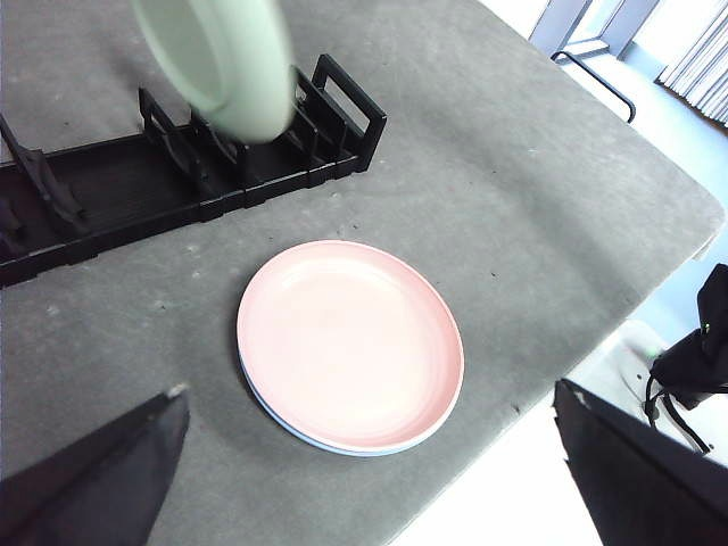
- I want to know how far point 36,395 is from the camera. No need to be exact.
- That's 37 cm.
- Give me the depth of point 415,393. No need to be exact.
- It's about 45 cm away.
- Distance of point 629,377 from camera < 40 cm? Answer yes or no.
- no
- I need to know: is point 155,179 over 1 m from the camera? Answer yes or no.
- no
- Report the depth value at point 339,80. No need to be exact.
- It's roughly 61 cm from the lens.
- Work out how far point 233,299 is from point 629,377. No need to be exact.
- Roughly 42 cm in a straight line.
